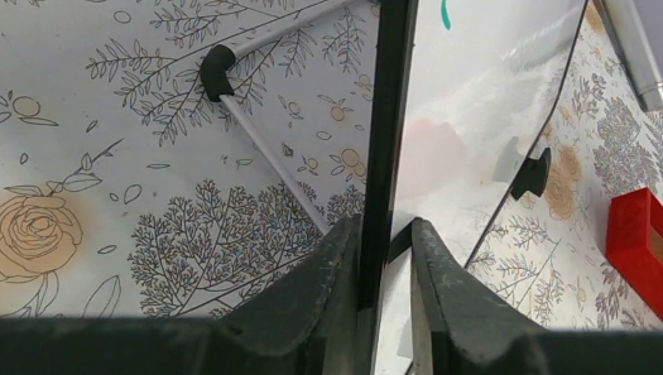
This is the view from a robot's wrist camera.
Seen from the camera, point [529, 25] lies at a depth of 0.186 m.
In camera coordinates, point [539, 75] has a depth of 0.250 m.
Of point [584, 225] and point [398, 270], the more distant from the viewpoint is point [584, 225].
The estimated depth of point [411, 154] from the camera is 0.120 m.
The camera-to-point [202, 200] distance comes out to 0.219 m.
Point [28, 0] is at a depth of 0.204 m.
